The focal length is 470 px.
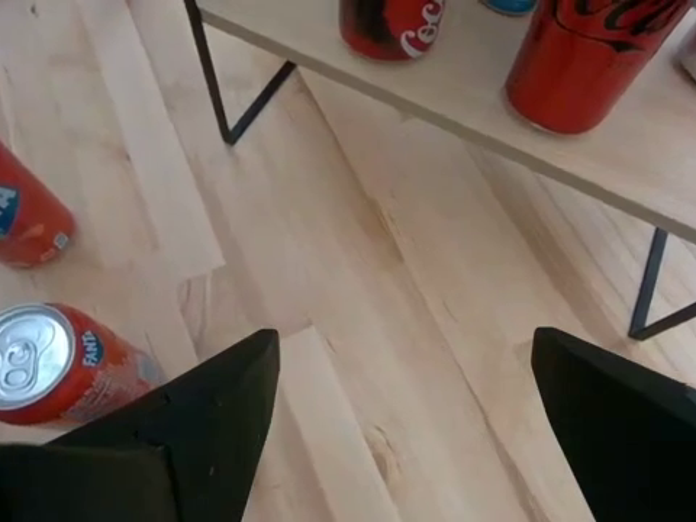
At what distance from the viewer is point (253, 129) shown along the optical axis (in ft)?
1.50

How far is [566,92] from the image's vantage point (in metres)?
0.26

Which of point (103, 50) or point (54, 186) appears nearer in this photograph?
point (54, 186)

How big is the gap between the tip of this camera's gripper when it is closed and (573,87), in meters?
0.21

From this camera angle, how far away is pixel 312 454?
13.46 inches

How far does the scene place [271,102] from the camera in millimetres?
473

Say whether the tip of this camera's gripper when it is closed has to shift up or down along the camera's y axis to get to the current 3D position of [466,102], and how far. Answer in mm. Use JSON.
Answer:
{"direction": "up", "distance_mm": 120}

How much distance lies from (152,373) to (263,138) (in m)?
0.23

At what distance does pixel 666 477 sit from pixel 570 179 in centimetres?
24.9

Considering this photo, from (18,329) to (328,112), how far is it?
12.75 inches

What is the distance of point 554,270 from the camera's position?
1.347 ft

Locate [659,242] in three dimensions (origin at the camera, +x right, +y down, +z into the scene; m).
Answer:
(0.291, -0.017, 0.425)

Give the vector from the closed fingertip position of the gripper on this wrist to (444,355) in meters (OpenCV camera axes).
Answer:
(0.062, 0.057, 0.267)

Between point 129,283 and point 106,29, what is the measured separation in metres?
0.29

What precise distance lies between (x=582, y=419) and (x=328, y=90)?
0.45 m

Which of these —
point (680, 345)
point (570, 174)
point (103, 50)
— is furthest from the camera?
point (103, 50)

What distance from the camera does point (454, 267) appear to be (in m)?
0.41

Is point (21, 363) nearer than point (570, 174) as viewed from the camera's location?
Yes

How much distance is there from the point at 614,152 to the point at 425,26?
0.459 ft

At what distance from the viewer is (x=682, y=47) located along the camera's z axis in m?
0.31

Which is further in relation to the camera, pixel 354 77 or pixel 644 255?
pixel 644 255

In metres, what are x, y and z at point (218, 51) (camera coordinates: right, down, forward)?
(-0.134, -0.218, 0.496)

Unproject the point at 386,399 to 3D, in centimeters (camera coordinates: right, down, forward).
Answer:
(3.0, 10.6, 36.0)

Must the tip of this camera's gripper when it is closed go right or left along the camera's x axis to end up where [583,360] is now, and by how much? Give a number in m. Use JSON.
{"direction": "right", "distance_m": 0.028}

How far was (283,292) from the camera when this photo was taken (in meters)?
0.39

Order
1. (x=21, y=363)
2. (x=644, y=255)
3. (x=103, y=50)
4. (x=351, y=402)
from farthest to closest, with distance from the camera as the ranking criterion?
1. (x=103, y=50)
2. (x=644, y=255)
3. (x=351, y=402)
4. (x=21, y=363)

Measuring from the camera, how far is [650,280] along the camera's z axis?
40.9 centimetres
